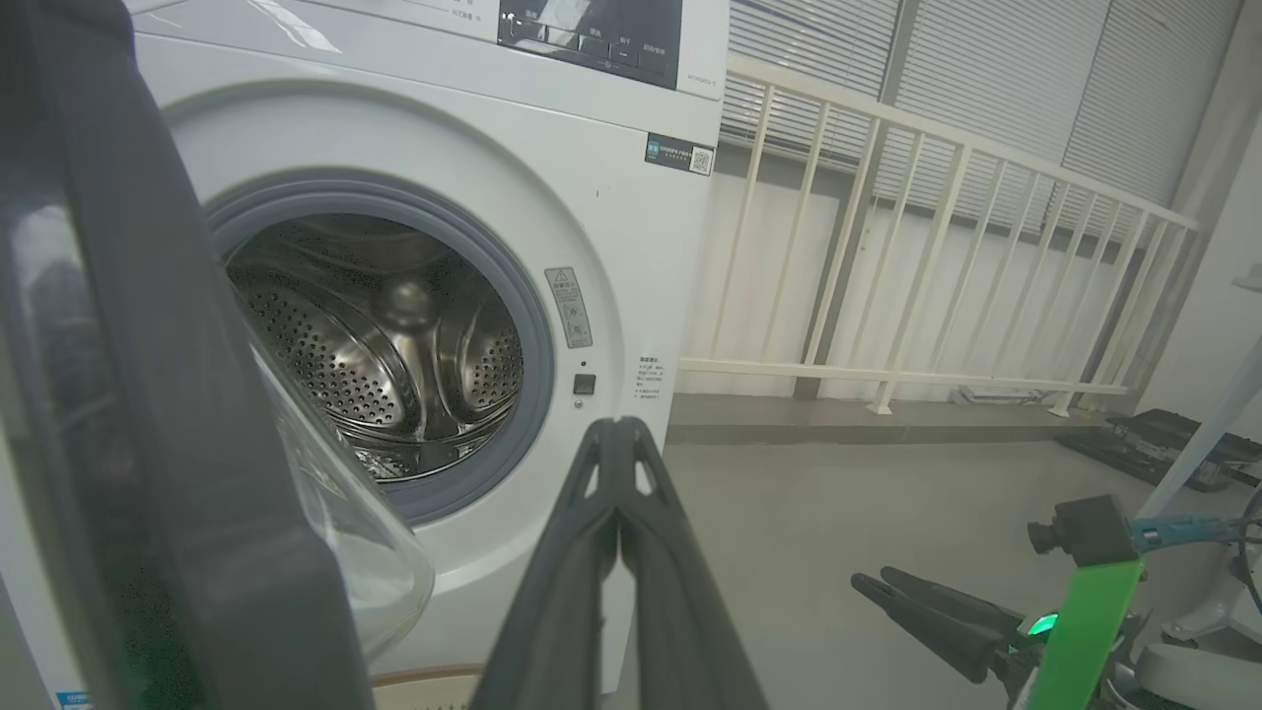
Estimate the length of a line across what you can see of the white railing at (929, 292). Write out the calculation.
Actual size: about 73.1 cm
Edges: (910, 383), (965, 131)
Size in the image = sqrt((965 - 910)^2 + (383 - 131)^2) = 258 px
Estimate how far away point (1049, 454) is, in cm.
155.1
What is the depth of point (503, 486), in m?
0.50
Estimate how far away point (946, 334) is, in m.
1.52
